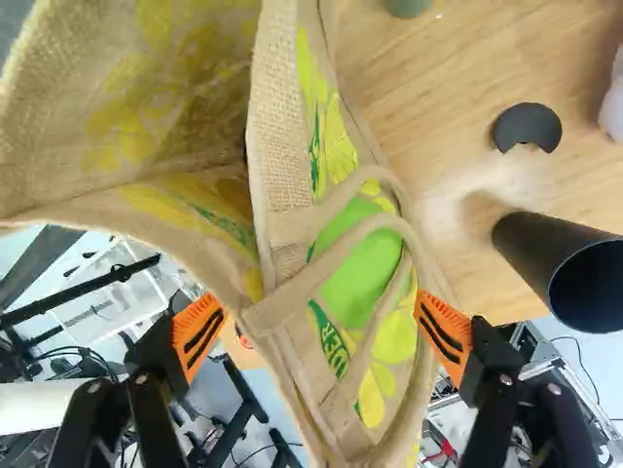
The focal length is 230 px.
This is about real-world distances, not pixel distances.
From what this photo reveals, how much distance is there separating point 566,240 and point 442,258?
174mm

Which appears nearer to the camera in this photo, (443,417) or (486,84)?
(486,84)

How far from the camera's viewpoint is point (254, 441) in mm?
1751

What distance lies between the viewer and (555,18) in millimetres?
248

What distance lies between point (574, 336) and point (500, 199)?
3.538ft

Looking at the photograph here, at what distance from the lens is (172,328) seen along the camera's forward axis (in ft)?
0.312

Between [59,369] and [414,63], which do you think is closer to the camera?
[414,63]

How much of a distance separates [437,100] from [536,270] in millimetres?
243

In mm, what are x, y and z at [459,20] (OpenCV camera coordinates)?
(173, -275, 278)

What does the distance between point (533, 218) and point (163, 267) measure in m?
0.708

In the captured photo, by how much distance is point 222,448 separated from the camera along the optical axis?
1376mm

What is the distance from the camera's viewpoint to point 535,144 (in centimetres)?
29.1

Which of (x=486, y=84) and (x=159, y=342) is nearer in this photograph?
(x=159, y=342)

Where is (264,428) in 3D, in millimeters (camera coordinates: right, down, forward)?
(-403, 1345, 1679)

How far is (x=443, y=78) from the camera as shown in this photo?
0.302 metres

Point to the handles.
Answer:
(389,222)

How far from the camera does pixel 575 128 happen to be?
276 millimetres

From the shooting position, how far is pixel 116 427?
75 millimetres
